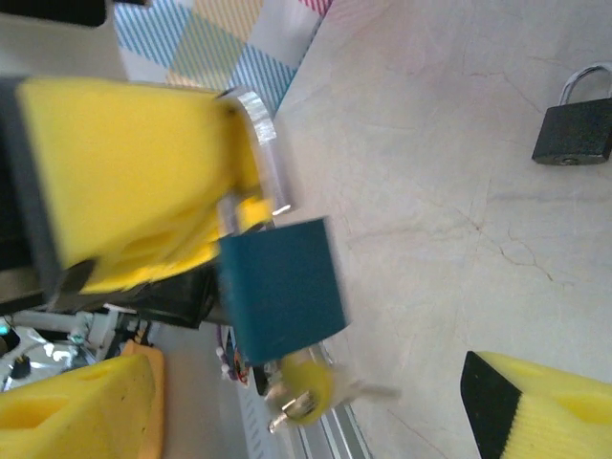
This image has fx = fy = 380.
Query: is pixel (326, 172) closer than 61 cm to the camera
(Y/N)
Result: Y.
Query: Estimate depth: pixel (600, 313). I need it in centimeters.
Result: 15.7 cm.
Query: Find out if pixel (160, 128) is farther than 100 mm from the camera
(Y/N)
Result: N.
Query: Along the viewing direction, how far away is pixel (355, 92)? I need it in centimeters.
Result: 39.0 cm.
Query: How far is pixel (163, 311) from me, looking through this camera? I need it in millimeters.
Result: 330 mm.
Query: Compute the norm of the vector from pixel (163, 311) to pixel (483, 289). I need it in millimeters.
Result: 256 mm.
